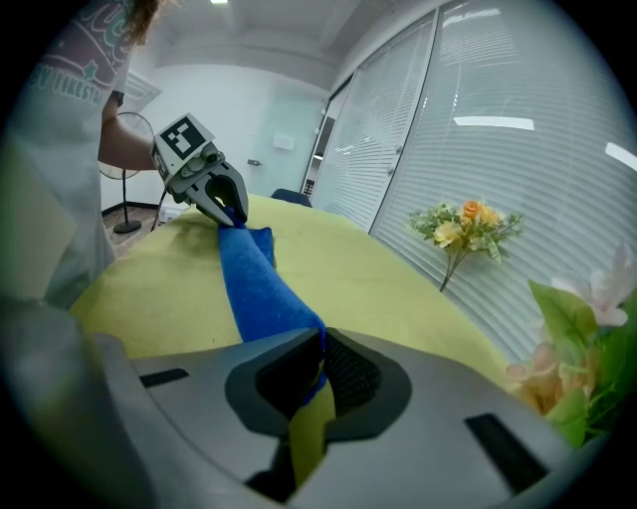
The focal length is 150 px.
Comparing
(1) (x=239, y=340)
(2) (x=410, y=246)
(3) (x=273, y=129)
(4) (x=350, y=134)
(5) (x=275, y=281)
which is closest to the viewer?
(1) (x=239, y=340)

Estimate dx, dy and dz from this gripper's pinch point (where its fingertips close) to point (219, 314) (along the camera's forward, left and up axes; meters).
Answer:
(0.006, 0.081, 0.000)

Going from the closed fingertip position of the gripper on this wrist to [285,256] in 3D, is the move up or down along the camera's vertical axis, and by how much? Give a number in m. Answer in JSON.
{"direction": "up", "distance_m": 0.049}

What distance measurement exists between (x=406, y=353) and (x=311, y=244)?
278mm

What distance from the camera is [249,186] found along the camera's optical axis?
2.060 m

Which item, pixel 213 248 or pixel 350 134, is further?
pixel 350 134

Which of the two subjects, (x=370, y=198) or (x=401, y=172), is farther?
(x=370, y=198)

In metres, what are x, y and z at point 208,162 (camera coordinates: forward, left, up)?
(0.188, 0.181, 0.148)

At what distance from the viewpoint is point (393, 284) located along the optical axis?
0.885 ft

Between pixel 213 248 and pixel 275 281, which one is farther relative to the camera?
pixel 213 248

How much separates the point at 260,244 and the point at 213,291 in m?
0.123

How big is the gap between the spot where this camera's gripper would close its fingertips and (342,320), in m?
0.061

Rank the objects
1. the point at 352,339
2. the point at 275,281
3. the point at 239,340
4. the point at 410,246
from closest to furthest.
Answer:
the point at 352,339
the point at 239,340
the point at 275,281
the point at 410,246

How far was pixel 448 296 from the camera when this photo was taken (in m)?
0.297

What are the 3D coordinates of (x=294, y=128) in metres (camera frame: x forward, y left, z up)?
(1.818, 0.387, 1.839)

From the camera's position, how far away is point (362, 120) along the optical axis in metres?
0.803

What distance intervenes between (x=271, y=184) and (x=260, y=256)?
233.9 centimetres

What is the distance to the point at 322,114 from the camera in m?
1.795

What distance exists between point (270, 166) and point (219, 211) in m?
2.250

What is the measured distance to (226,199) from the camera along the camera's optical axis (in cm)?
26.1

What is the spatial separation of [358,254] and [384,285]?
0.118m

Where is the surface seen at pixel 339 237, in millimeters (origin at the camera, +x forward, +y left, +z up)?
(432, -56, 50)

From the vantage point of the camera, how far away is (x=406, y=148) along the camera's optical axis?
471mm

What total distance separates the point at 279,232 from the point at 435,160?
0.522m

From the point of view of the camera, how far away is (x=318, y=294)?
0.183 m

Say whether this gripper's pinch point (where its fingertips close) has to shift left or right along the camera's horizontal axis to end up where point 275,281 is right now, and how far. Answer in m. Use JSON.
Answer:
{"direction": "left", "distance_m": 0.038}

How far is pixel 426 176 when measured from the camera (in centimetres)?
40.1
